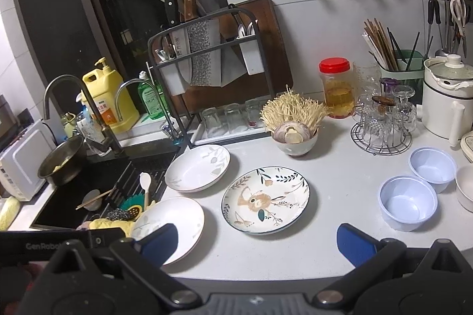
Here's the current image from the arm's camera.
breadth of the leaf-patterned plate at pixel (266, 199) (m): 0.183
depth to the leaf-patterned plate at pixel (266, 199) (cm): 52.9
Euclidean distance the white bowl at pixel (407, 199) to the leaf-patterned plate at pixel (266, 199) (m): 0.302
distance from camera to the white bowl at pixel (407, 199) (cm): 43.9
